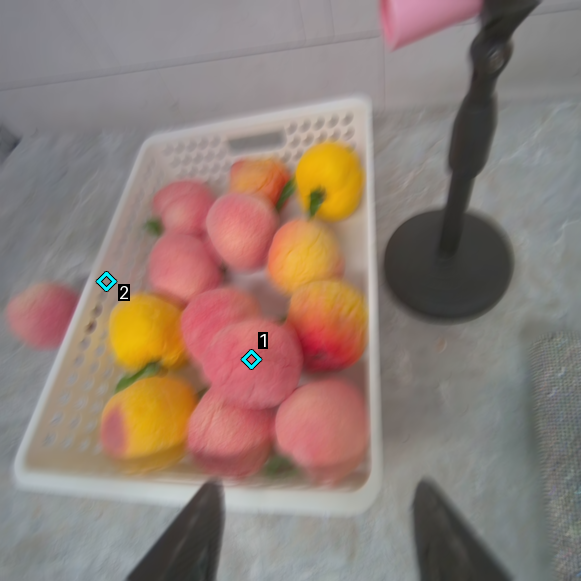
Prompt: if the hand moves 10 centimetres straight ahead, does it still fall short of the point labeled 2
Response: Yes

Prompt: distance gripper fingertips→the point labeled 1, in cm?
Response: 12.0 centimetres

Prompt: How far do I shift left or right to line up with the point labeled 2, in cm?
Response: Left 20.1 centimetres

